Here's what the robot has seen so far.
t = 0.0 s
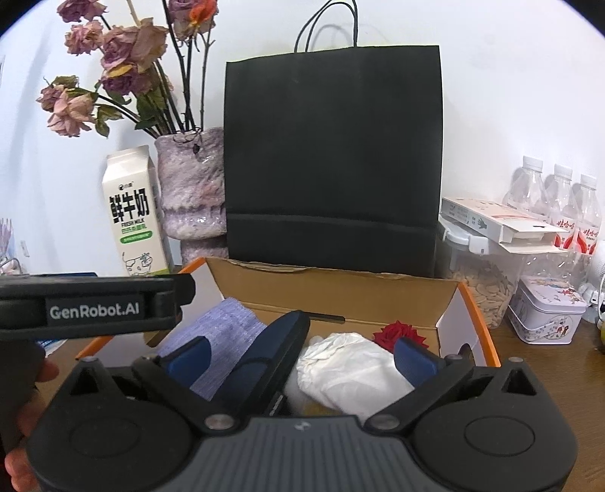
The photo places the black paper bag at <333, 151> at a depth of 10.7 inches.
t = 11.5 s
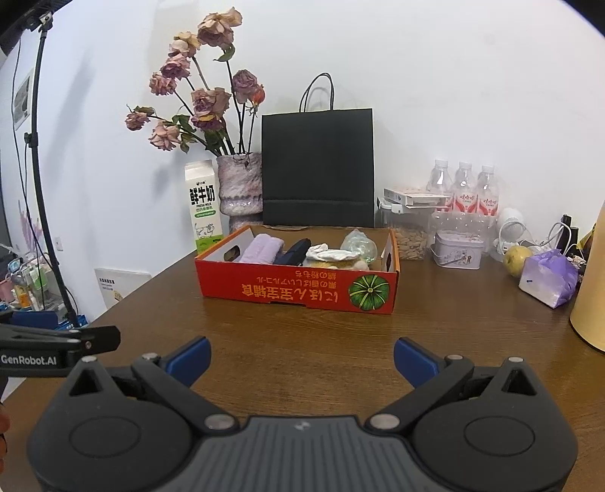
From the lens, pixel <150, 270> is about 37.8 inches away.
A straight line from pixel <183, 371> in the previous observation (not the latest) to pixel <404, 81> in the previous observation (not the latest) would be 11.4 inches long.
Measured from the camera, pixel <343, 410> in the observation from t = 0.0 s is 5.9 inches away.
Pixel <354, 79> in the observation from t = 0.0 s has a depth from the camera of 9.1 inches.
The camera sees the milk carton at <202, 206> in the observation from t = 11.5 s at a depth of 24.2 inches.
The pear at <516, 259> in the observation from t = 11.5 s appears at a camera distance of 17.8 inches.
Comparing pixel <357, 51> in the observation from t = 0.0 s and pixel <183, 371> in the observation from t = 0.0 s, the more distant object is pixel <357, 51> in the observation from t = 0.0 s.
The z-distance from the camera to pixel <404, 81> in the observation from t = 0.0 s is 8.4 inches.
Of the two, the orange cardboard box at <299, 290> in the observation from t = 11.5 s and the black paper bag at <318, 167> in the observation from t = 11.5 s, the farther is the black paper bag.
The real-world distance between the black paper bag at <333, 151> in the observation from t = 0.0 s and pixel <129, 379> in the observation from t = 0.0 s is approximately 10.6 inches.
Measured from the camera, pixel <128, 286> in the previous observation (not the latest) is 3.7 inches away.
